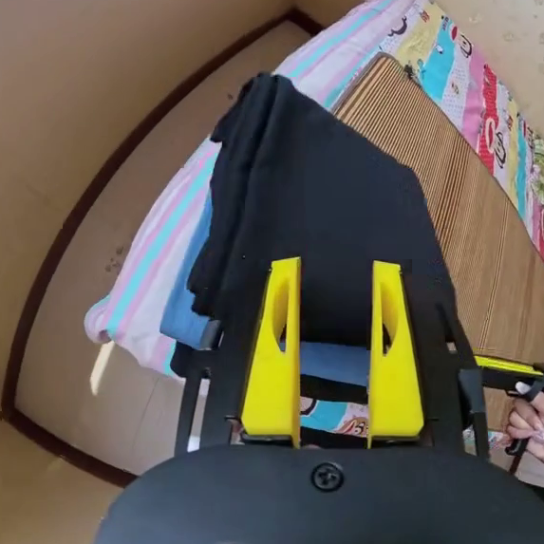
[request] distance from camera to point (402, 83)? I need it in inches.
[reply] Looks like 19.6 in.
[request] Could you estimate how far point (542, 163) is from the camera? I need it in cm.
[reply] Roughly 74.3 cm from the viewpoint.
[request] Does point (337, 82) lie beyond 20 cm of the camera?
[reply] Yes
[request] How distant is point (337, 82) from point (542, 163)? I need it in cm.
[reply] It's about 117.4 cm.
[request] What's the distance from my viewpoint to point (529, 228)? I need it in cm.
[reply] Roughly 69.0 cm from the viewpoint.
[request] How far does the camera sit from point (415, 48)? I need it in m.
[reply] The camera is 0.537 m from point (415, 48).
